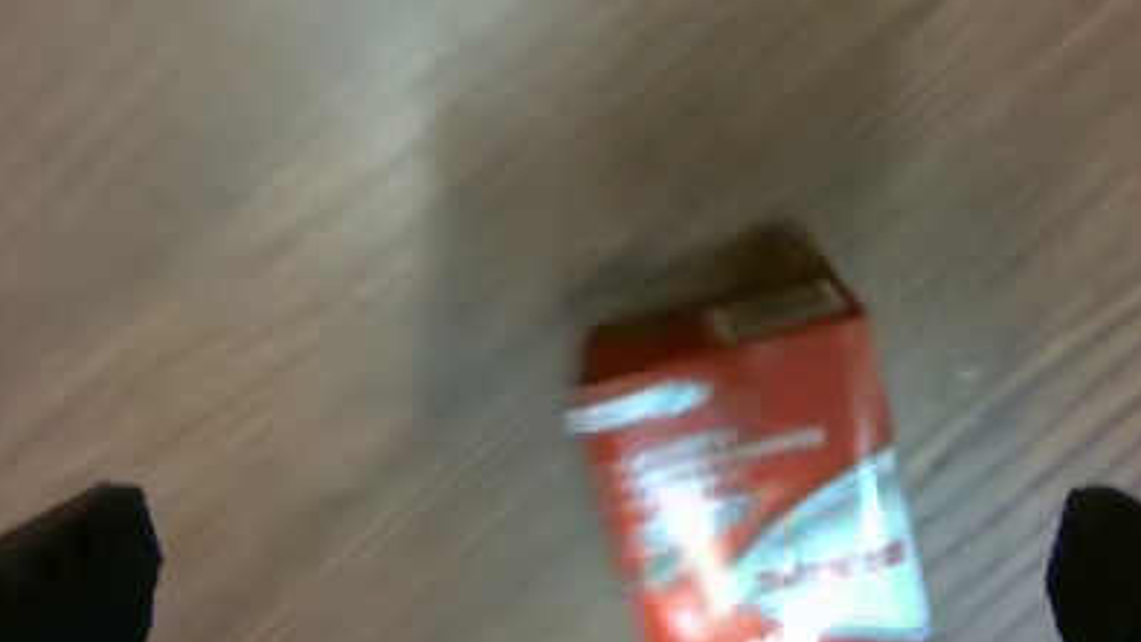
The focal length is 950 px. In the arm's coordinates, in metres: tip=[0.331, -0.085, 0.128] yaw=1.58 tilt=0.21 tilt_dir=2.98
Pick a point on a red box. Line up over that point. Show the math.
Red box: at (730, 402)
Where the gripper would land: (572, 209)
Offset right in the image: about 0.035 m
Offset up in the image: about -0.036 m
Image right, in the arm's axes = (cos(yaw), sin(yaw)) = (cos(1.58), sin(1.58)) = (-0.009, 1.000)
Image up, in the arm's axes = (-sin(yaw), cos(yaw)) = (-1.000, -0.009)
Move = offset right * image right + offset up * image up = 0.035 * (-0.009, 1.000) + (-0.036) * (-1.000, -0.009) = (0.036, 0.035) m
Target = tip + move = (0.331, -0.085) + (0.036, 0.035) = (0.367, -0.050) m
Distance to move = sqrt(0.036^2 + 0.035^2) = 0.050 m
Lined up before moving (within 0.02 m)? 0.050 >= 0.02, so no
